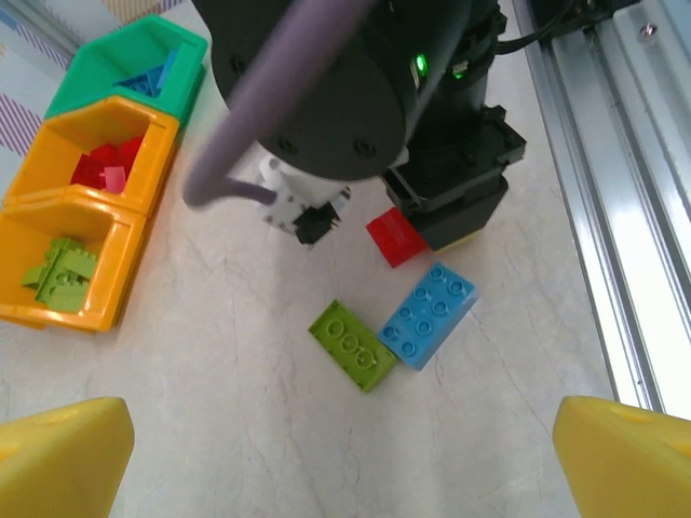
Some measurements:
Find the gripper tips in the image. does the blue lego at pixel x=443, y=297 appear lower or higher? higher
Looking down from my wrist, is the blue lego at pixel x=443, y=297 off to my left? no
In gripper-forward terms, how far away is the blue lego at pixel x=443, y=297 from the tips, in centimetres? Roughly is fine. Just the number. 16
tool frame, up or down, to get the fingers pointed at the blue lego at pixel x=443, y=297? down
